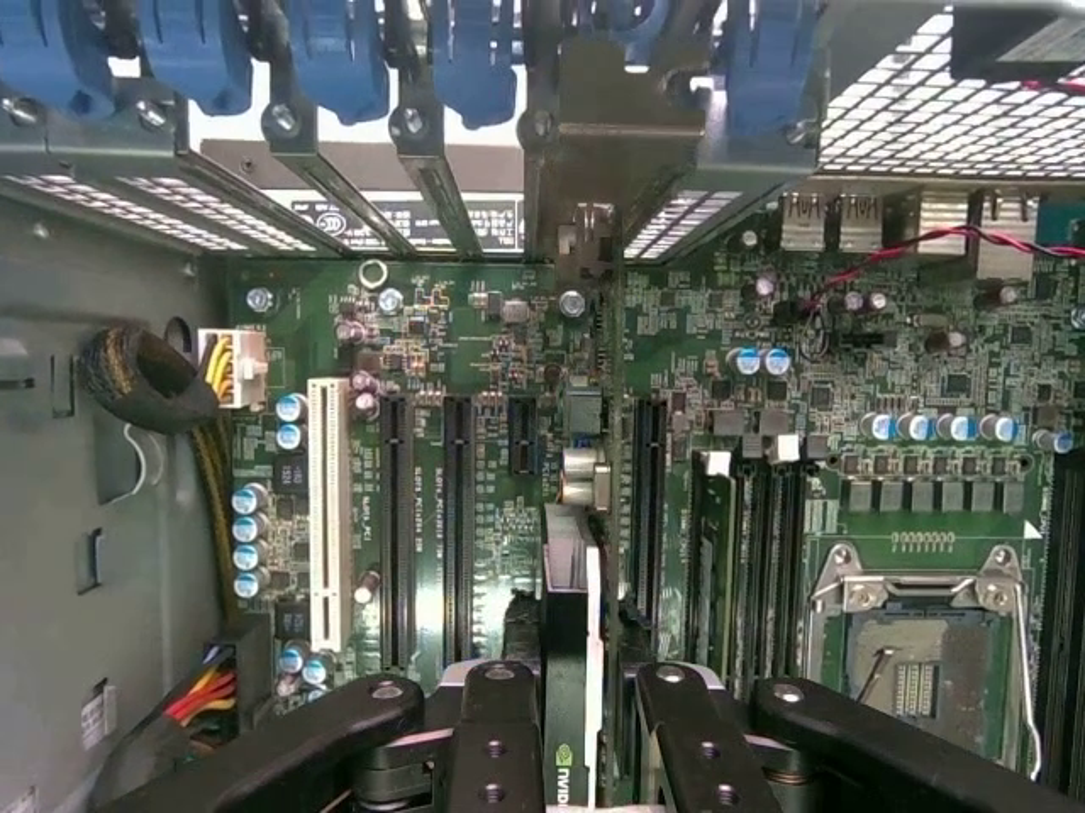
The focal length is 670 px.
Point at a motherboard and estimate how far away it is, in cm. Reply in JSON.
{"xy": [831, 461], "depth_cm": 22.3}
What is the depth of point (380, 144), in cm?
10.8
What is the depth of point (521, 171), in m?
0.123
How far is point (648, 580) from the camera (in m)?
0.222
